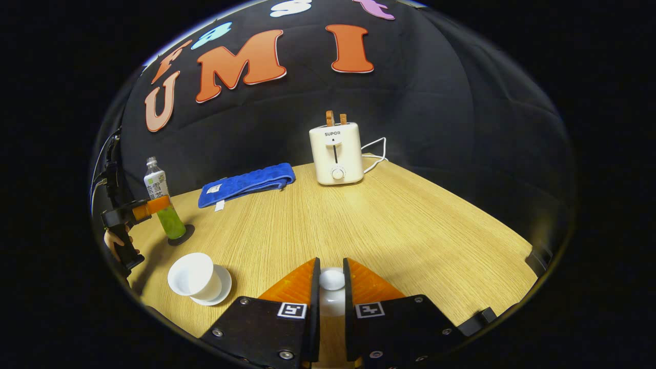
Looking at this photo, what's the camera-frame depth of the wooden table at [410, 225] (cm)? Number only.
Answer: 25
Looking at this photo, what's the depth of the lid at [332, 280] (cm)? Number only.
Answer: 12
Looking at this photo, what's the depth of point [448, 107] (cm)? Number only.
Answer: 48
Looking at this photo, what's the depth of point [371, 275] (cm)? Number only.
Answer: 11
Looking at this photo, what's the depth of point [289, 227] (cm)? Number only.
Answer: 30
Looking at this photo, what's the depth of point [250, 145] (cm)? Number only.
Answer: 61
